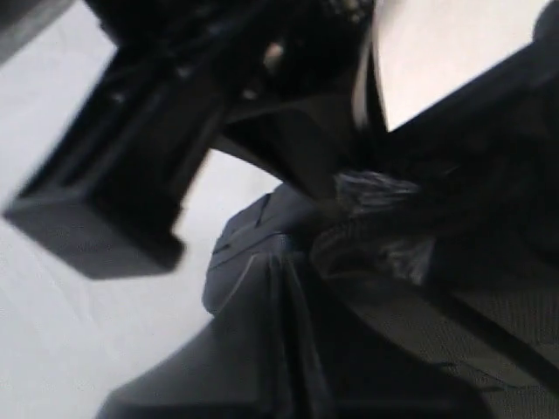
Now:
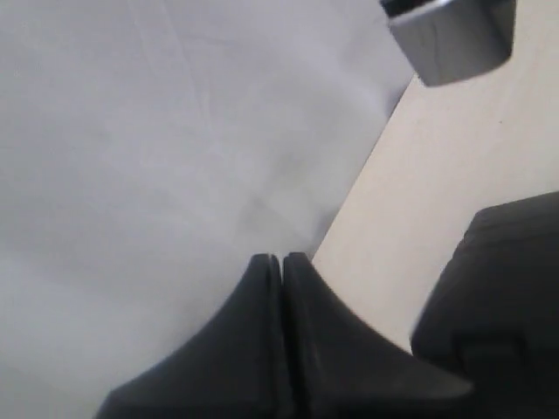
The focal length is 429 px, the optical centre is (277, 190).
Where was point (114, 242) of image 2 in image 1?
out of view
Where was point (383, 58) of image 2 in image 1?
hidden
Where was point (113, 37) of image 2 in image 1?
out of view
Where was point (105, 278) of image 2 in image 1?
out of view
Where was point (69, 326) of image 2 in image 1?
out of view
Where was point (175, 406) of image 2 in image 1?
on the gripper
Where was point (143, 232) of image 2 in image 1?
out of view
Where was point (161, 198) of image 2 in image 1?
out of view
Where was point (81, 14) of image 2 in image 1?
out of view
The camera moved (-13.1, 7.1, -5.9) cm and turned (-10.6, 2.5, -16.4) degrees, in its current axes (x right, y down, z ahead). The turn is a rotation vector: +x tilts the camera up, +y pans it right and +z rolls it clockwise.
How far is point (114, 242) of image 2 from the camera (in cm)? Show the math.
Match in image 1: out of view, so can't triangulate
Depth ≈ 40.8 cm
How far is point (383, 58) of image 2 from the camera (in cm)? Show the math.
Match in image 1: hidden, so can't triangulate
Depth ≈ 59.3 cm
